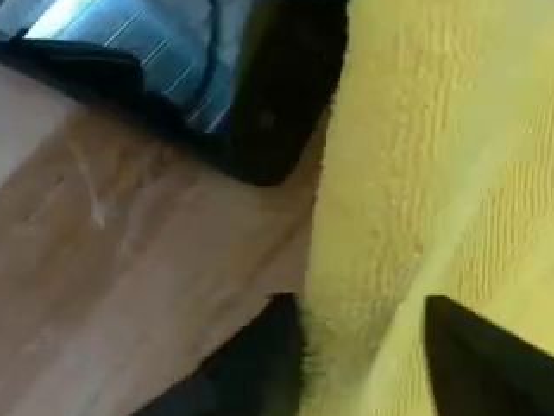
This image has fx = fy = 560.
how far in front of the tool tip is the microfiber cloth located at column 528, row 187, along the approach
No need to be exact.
About 5 centimetres
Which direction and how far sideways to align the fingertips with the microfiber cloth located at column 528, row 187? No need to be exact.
Right by 5 centimetres
